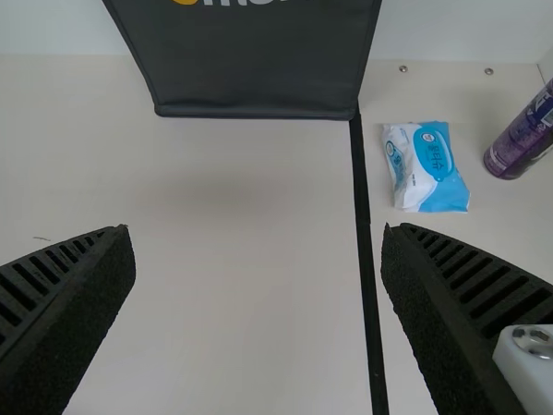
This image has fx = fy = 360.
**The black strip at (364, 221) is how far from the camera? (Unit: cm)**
47.1 cm

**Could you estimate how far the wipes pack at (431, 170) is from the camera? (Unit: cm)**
43.8 cm

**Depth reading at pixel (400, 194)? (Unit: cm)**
45.5 cm

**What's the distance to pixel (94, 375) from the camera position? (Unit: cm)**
39.4 cm

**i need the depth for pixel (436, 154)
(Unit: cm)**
44.8 cm

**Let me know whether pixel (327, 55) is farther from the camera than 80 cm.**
No

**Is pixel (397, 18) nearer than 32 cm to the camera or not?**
No

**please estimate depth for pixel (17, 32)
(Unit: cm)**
56.9 cm

